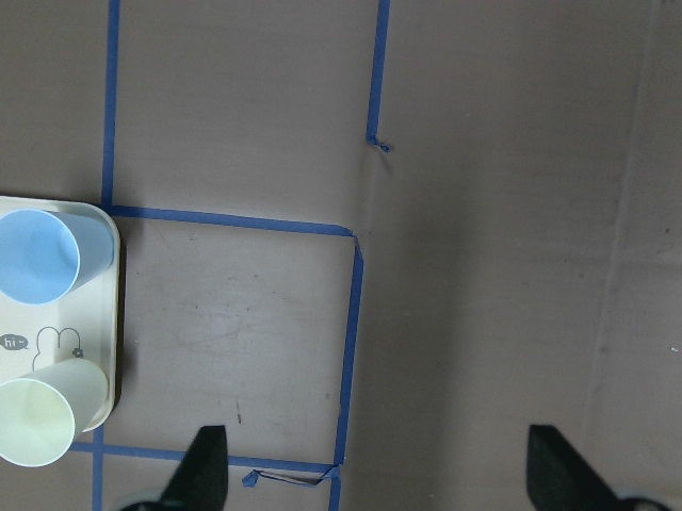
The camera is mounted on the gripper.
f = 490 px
Tell me how far into the scene the spot at pixel (631, 307) sits, measured from the camera.
~0.476 meters.
Looking at this photo, what's the depth of the spot at pixel (185, 230)?
~0.468 meters.
does the spot at pixel (233, 248) exceed 0.2 meters in distance from the camera
Return a boolean.
True
what depth is the spot at pixel (143, 53) at
~0.447 meters.
How far does the camera sit from the spot at pixel (415, 268)?
~0.471 meters.
how far between the spot at pixel (635, 336) and the spot at pixel (185, 230)
~0.445 meters.
Work out how far the spot at pixel (501, 53) is from the camera's viewpoint.
~0.446 meters.
